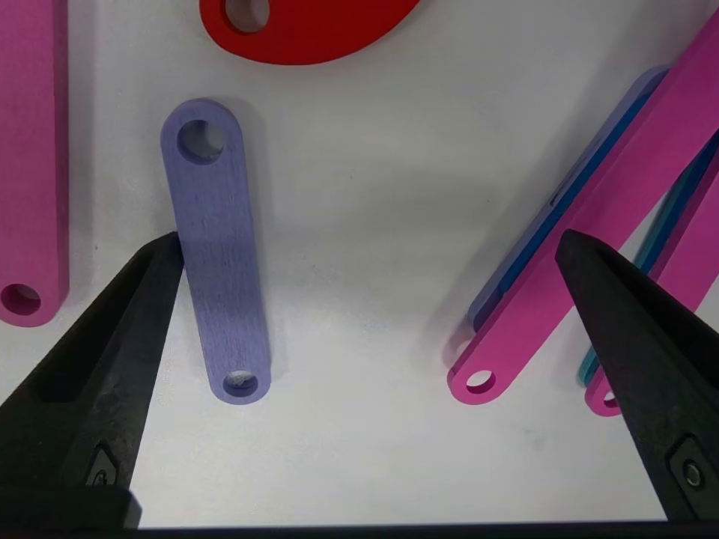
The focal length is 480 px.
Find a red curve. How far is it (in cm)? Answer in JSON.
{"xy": [301, 26], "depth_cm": 9.9}
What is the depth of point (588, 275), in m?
0.10
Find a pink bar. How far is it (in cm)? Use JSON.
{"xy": [13, 161], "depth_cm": 10.3}
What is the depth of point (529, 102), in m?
0.12
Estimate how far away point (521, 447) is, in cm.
18.3
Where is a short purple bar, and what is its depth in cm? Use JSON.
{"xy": [218, 248], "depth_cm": 12.0}
